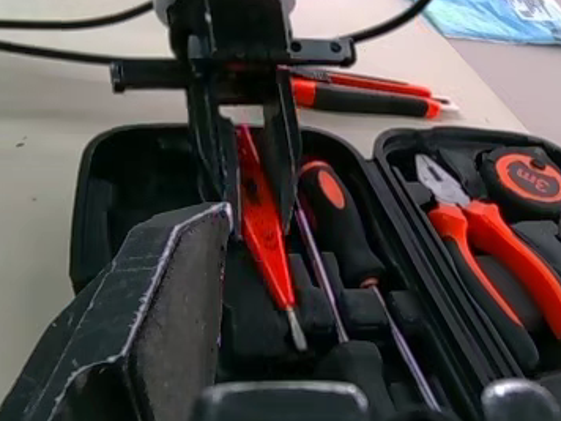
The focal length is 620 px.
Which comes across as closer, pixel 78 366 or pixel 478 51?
pixel 78 366

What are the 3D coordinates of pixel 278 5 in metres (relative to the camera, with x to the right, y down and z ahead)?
(-0.001, -0.092, 0.282)

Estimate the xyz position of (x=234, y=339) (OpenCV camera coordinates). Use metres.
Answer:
(-0.017, 0.049, 0.241)

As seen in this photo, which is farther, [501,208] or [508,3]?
[508,3]

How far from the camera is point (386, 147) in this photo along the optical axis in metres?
0.364

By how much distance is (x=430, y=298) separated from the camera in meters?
0.265

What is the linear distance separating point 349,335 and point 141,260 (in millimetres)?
189

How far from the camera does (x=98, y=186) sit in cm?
28.3

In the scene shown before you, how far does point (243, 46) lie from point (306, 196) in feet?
0.269

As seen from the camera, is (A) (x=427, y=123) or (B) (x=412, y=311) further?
(A) (x=427, y=123)

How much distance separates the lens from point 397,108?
17.43 inches

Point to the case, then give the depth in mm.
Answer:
(114, 202), 287 mm

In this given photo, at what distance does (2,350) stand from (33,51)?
0.217 meters

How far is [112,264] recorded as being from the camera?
0.075 meters

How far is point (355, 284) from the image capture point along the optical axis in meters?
0.276

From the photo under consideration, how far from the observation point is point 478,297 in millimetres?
270

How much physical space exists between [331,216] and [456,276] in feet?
0.216

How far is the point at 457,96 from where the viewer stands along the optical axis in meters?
0.500
